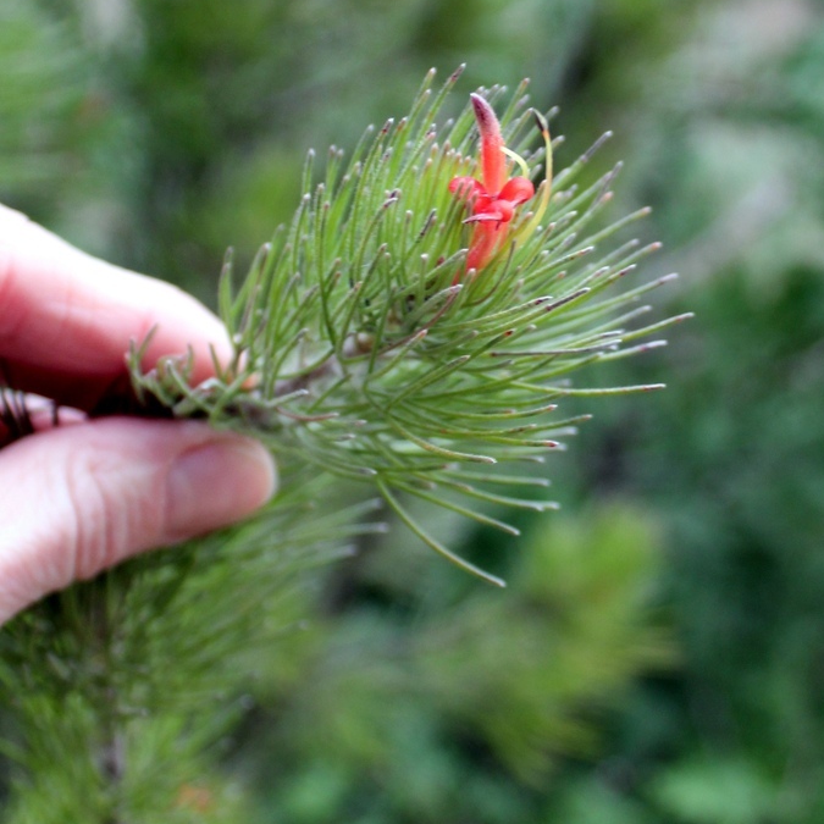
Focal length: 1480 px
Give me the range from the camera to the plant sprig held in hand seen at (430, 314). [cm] 21.8 centimetres
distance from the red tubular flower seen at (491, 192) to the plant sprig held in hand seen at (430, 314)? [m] 0.022 metres
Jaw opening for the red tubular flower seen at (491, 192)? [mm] 12 millimetres
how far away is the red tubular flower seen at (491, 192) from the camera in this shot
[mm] 206 millimetres
